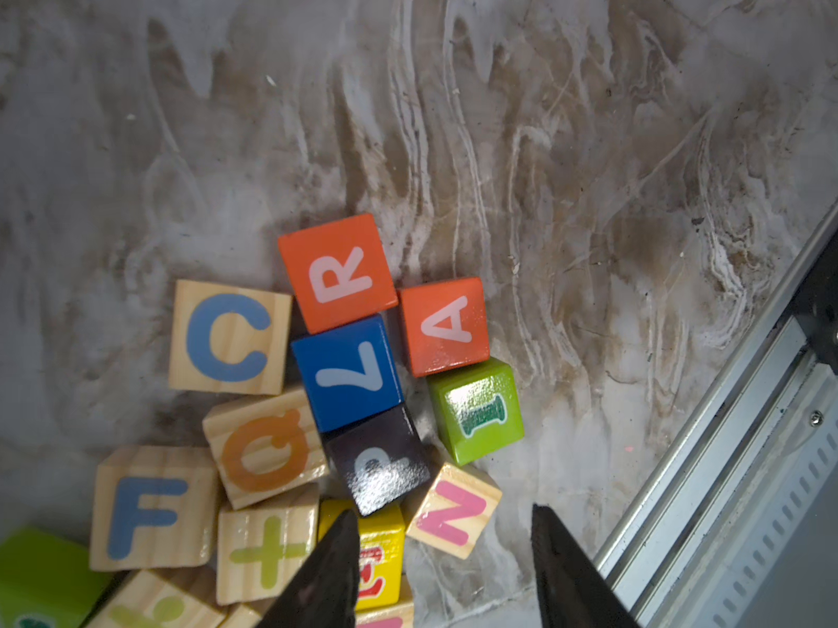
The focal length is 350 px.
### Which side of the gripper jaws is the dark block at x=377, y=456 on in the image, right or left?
left

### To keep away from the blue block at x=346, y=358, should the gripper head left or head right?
right

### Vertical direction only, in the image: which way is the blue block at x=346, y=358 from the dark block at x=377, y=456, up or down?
up

